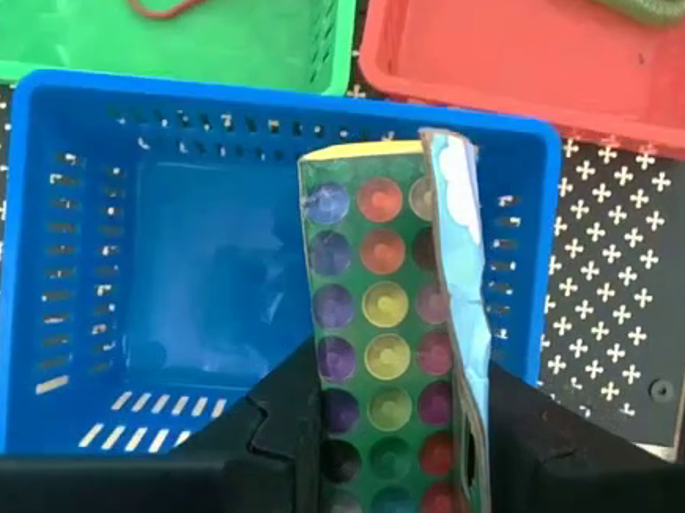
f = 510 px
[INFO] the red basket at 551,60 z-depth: 8 inches
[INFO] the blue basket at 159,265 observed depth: 8 inches
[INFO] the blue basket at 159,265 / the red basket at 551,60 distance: 7 inches
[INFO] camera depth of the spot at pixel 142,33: 8 inches
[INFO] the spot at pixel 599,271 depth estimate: 8 inches
